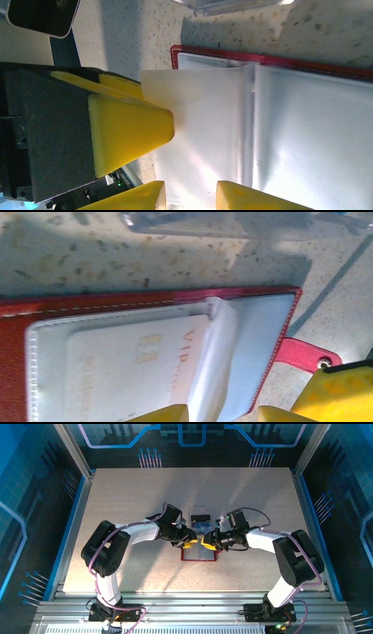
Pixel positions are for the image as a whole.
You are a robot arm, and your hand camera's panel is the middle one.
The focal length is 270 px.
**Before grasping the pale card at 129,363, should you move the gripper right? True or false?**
false

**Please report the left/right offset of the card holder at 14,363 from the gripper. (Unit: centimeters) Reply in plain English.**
With respect to the gripper tips, the lateral displacement of the card holder at 14,363 is 5.3 cm left.

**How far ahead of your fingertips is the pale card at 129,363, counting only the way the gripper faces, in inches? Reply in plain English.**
The fingertips would come level with the pale card at 129,363 after a forward move of 0.3 in.

